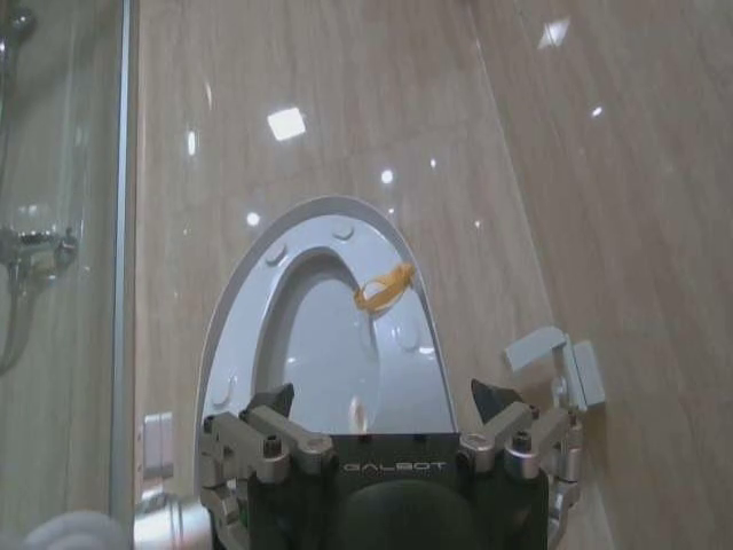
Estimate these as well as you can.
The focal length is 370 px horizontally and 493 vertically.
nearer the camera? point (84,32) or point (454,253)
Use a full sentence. Out of point (84,32) and point (454,253), closest to the camera is point (454,253).
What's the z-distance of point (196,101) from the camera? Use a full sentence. From the viewpoint of this photo, point (196,101) is 115.2cm away.
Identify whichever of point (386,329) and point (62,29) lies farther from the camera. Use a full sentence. Depth comparison of point (386,329) and point (62,29): the farther is point (62,29).
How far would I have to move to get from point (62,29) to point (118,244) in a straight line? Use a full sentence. The estimated distance from point (118,244) to point (62,29) is 76.9cm.
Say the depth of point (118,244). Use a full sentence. The distance from the camera to point (118,244) is 102.7cm.
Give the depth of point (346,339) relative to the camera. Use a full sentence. Along the camera's viewing axis, point (346,339) is 62.7cm out.
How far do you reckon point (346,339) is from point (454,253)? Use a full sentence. distance from point (346,339) to point (454,253) is roughly 38.6cm
